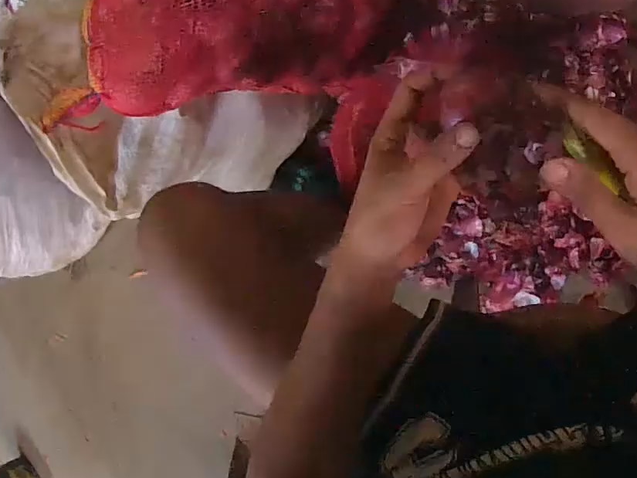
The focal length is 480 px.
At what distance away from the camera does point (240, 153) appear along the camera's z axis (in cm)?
80.2

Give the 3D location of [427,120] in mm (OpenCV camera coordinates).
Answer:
(72, -79, 307)

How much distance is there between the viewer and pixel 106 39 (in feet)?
1.446

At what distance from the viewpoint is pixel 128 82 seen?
18.50 inches

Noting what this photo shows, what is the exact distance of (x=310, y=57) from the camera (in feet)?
1.949

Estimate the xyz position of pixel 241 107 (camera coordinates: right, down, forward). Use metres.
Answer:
(-0.132, -0.201, 0.744)

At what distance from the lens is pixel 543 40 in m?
0.635

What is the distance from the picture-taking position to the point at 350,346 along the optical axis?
340 mm

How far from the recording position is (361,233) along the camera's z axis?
32.3 cm

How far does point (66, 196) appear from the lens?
1102 mm

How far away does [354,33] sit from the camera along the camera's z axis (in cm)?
61.2

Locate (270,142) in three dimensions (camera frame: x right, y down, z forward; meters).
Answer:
(-0.091, -0.168, 0.848)
